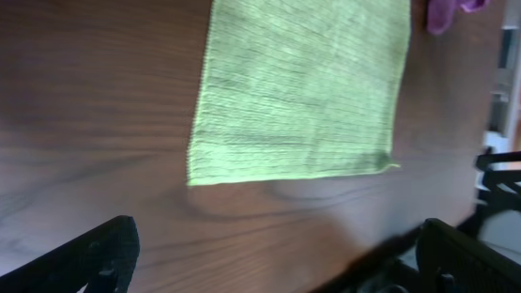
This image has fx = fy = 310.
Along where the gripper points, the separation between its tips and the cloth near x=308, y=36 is 0.250 metres.
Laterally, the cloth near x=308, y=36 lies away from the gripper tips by 0.034 metres right.
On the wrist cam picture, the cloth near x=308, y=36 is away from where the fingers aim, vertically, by 0.016 metres up.
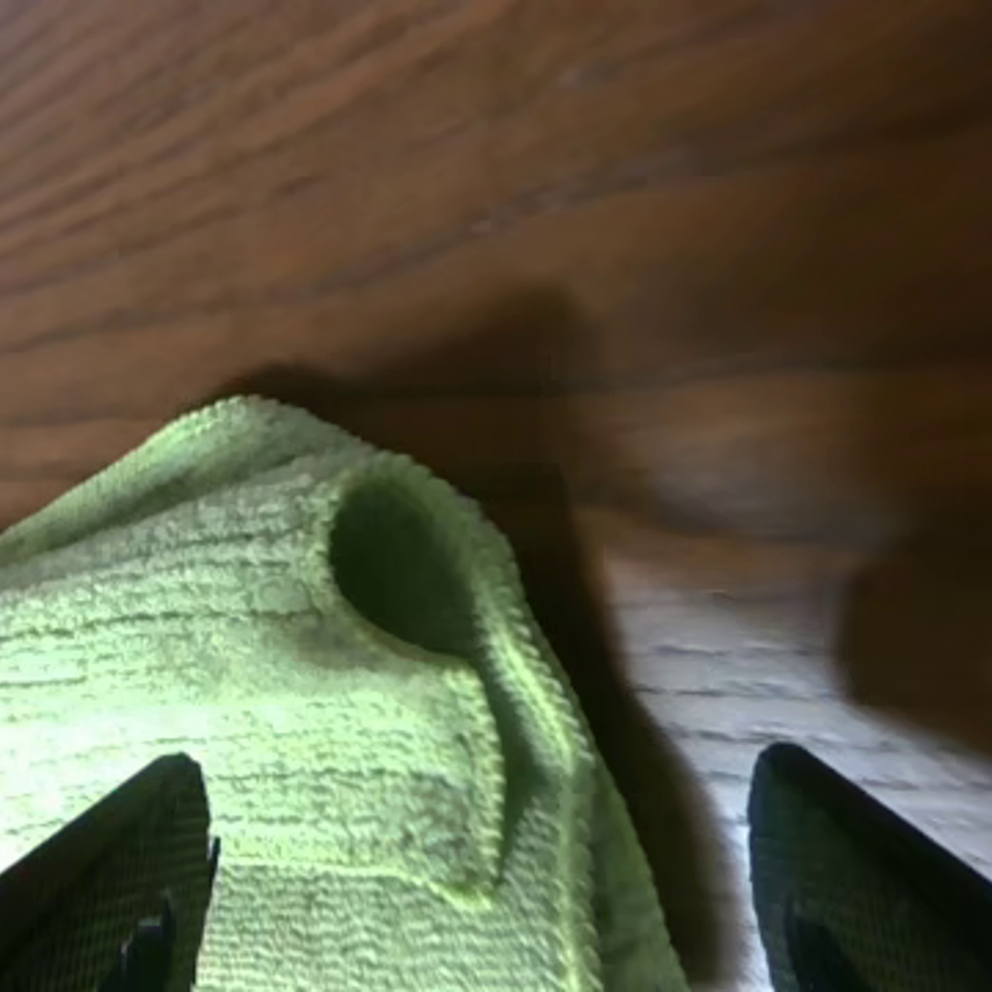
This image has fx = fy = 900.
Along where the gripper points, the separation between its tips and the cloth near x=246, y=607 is 0.039 metres.
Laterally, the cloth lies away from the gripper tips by 0.032 metres left.
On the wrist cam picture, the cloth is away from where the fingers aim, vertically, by 0.002 metres up.
